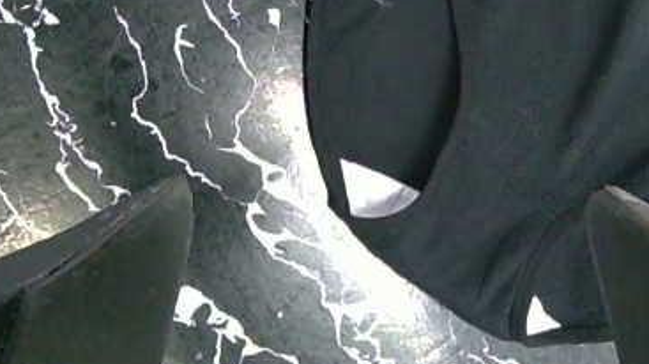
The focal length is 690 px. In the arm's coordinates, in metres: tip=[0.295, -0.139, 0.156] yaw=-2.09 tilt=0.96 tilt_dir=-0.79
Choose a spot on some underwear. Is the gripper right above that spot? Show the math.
Underwear: pixel (542, 92)
Where the gripper would land: (272, 173)
Error right in the picture ≈ 0.128 m
Error up in the picture ≈ 0.038 m
Picture right, in the arm's axes = (cos(yaw), sin(yaw)) = (cos(-2.09), sin(-2.09)) = (-0.496, -0.868)
Picture up, in the arm's axes = (-sin(yaw), cos(yaw)) = (0.868, -0.496)
Move = error right × picture right + error up × picture up = 0.128 × (-0.496, -0.868) + 0.038 × (0.868, -0.496) = (-0.031, -0.130) m
Target = tip + move = (0.295, -0.139) + (-0.031, -0.130) = (0.264, -0.269) m
Distance to move = √((-0.031)² + (-0.130)²) = 0.134 m
Lined up (within 0.02 m)? 0.134 ≥ 0.02, so no
